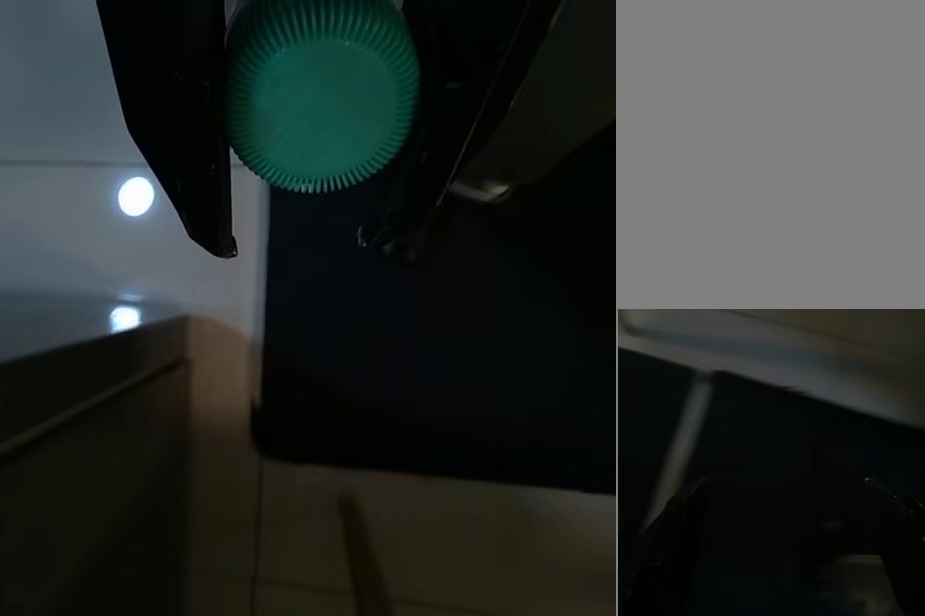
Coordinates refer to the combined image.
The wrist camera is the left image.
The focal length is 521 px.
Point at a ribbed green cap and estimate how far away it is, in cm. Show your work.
Pixel: (321, 88)
Edge pixels: (226, 96), (419, 96)
Size in the image = 419 - 226 = 193 px
Physical size ~ 2.8 cm
Distance = focal length * physical size / size in the image = 521 * 2.8 / 193 = 7.6 cm
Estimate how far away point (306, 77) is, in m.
0.074
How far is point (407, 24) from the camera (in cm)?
6.7
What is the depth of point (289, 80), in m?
0.074
